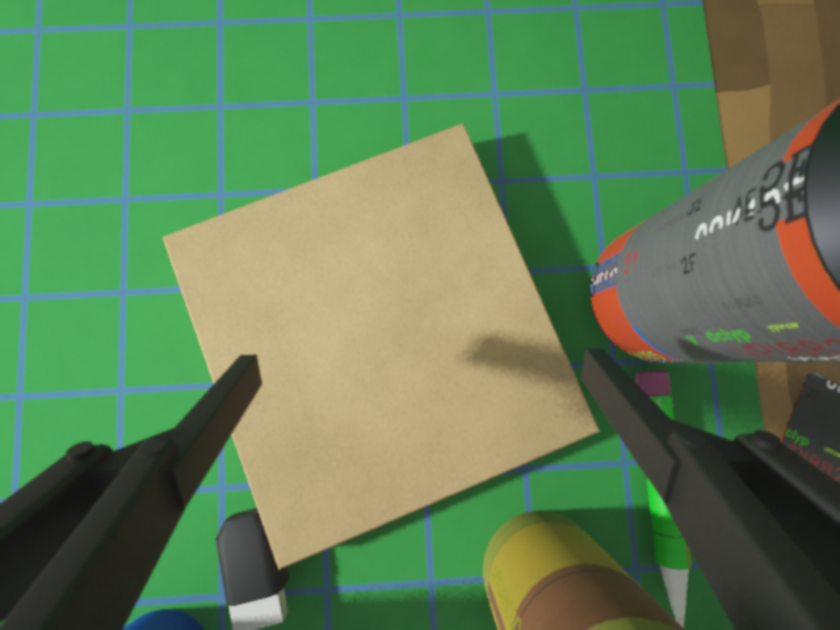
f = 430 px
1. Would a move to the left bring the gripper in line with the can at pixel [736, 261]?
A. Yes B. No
B
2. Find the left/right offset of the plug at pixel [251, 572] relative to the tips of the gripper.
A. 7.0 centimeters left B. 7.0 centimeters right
A
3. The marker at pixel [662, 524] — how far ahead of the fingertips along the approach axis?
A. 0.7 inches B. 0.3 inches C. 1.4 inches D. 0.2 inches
A
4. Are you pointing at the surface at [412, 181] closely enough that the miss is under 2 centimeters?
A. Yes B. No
B
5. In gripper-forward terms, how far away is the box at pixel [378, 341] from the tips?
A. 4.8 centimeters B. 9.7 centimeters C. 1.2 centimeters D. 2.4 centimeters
A
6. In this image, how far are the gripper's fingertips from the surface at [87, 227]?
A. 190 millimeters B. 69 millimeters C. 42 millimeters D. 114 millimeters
A
